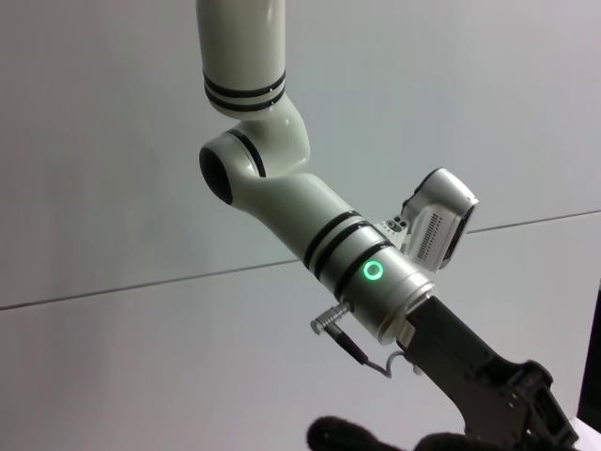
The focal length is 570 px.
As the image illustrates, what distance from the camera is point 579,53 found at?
2.590 feet

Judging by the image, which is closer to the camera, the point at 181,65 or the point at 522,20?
the point at 181,65

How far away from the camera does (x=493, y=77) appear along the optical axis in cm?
74.0

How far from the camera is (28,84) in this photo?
527 millimetres

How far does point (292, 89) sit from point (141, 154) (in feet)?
0.590

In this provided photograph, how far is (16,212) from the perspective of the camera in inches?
21.86

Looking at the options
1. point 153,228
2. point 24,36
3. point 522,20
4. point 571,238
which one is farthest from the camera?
point 571,238

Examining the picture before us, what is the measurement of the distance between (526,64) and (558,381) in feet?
1.782

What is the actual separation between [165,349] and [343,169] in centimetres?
29.9

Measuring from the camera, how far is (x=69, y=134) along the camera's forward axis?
55.4 centimetres

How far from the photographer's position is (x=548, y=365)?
95.0 cm

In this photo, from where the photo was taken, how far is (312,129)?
659mm

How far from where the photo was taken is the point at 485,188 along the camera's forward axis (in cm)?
78.9

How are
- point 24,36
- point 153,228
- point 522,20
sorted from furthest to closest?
1. point 522,20
2. point 153,228
3. point 24,36

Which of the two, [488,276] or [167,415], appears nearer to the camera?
[167,415]

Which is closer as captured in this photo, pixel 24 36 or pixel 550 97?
pixel 24 36

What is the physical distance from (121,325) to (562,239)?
0.646 m

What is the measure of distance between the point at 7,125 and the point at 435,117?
0.481 m

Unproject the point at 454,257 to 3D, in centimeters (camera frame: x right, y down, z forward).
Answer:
(20.7, 4.3, 79.6)

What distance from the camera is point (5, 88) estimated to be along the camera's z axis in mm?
521

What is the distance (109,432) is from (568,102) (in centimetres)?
74.0

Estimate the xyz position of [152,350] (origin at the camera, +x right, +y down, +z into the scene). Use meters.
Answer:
(-0.178, 0.143, 0.659)

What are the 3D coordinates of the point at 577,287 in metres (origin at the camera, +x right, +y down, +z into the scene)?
(0.433, 0.096, 0.921)
